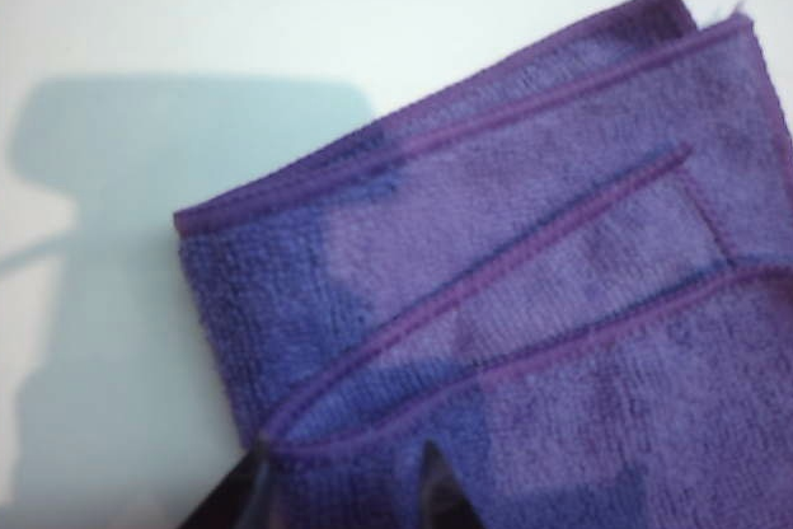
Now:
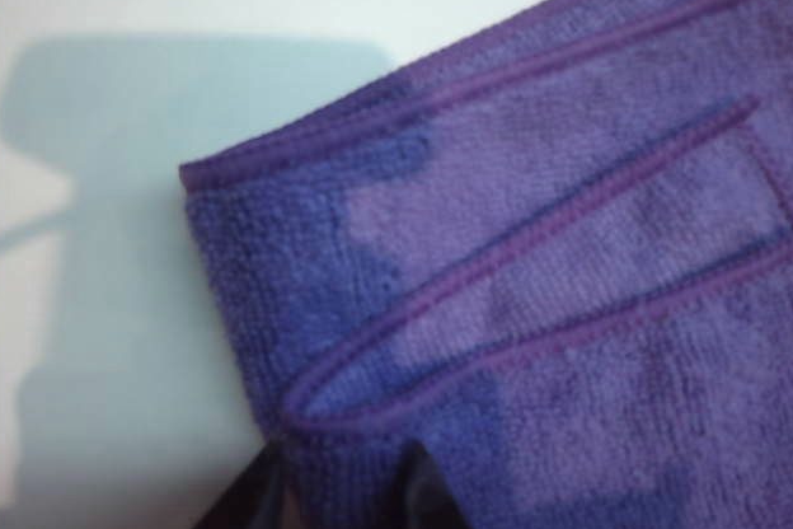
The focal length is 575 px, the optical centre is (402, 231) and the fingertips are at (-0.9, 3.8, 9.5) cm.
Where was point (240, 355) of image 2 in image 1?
[229, 385]
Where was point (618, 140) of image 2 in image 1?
[568, 184]
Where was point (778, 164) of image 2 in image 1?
[713, 204]
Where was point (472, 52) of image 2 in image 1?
[437, 107]
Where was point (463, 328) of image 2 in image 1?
[432, 357]
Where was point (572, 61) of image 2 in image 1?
[524, 116]
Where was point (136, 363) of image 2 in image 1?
[130, 385]
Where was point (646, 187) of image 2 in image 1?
[593, 226]
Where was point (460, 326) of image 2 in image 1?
[429, 355]
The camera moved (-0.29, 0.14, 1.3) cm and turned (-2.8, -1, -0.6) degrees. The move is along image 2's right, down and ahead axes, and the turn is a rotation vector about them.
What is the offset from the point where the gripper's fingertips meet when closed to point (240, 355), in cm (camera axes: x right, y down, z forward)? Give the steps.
In image 1: (229, 385)
Lens distortion: small
With the camera's turn undone = (229, 385) rotated by (2.8, 1, 0.6) degrees = (240, 353)
Disparity in y = 353 - 355 = -2 px, too small to triangulate
Depth ≈ 11.1 cm
Right of the camera = (x - centre x) · depth / focal length = (240 - 402) · 11.1 / 575 = -3.1 cm
Down from the camera = (y - centre y) · depth / focal length = (355 - 231) · 11.1 / 575 = 2.4 cm
Offset = (right, down, depth) - fingertips = (-3.1, 2.4, 11.1) - (-0.9, 3.8, 9.5) = (-2.2, -1.4, 1.6) cm
Between the fingers? no
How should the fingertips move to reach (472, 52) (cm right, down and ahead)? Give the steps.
In image 1: (437, 107)
Lens distortion: small, but the point shifts too little to triangulate reliably
Depth ≈ 12.4 cm
Right of the camera = (x - centre x) · depth / focal length = (472 - 402) · 12.4 / 575 = 1.5 cm
Down from the camera = (y - centre y) · depth / focal length = (52 - 231) · 12.4 / 575 = -3.9 cm
Offset = (right, down, depth) - fingertips = (1.5, -3.9, 12.4) - (-0.9, 3.8, 9.5) = (2.4, -7.7, 2.9) cm
Between the fingers? no
